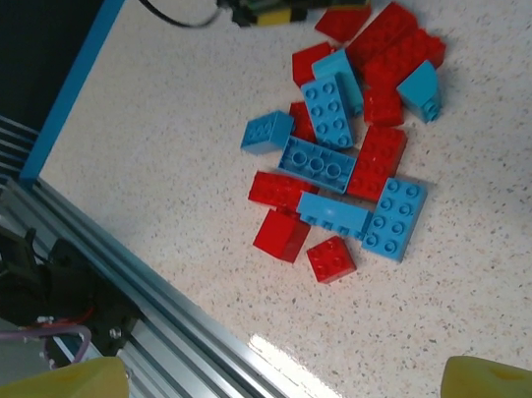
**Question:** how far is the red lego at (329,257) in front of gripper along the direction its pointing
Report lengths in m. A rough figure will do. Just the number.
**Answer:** 0.22

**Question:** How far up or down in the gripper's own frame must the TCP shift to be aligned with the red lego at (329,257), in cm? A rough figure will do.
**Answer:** 9 down

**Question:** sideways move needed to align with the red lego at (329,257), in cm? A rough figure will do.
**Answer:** 4 right

